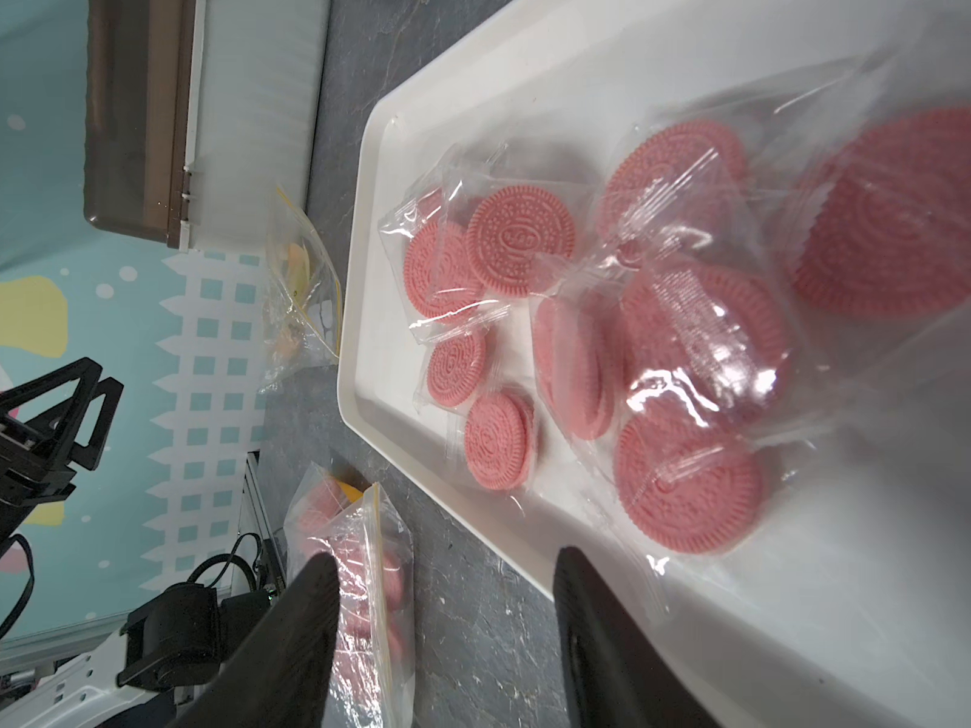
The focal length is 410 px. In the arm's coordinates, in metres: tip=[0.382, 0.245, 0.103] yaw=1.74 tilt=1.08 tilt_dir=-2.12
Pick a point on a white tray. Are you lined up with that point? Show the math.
White tray: at (860, 617)
Where the gripper would land, going straight down: (643, 530)
Error right in the image ~ 0.054 m
Error up in the image ~ -0.008 m
Image right, in the arm's axes = (cos(yaw), sin(yaw)) = (cos(1.74), sin(1.74)) = (-0.168, 0.986)
Image up, in the arm's axes = (-sin(yaw), cos(yaw)) = (-0.986, -0.168)
Move = error right * image right + error up * image up = 0.054 * (-0.168, 0.986) + (-0.008) * (-0.986, -0.168) = (-0.001, 0.055) m
Goal = tip + move = (0.382, 0.245) + (-0.001, 0.055) = (0.381, 0.300) m
Distance to move = sqrt((-0.001)**2 + 0.055**2) = 0.055 m
Lined up (within 0.02 m)? 0.055 >= 0.02, so no
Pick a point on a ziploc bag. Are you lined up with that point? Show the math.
Ziploc bag: at (359, 532)
Where the gripper would land, going straight down: (643, 530)
Error right in the image ~ -0.163 m
Error up in the image ~ -0.029 m
Image right, in the arm's axes = (cos(yaw), sin(yaw)) = (cos(1.74), sin(1.74)) = (-0.168, 0.986)
Image up, in the arm's axes = (-sin(yaw), cos(yaw)) = (-0.986, -0.168)
Move = error right * image right + error up * image up = -0.163 * (-0.168, 0.986) + (-0.029) * (-0.986, -0.168) = (0.056, -0.156) m
Goal = tip + move = (0.382, 0.245) + (0.056, -0.156) = (0.438, 0.089) m
Distance to move = sqrt(0.056**2 + (-0.156)**2) = 0.166 m
Lined up (within 0.02 m)? 0.166 >= 0.02, so no
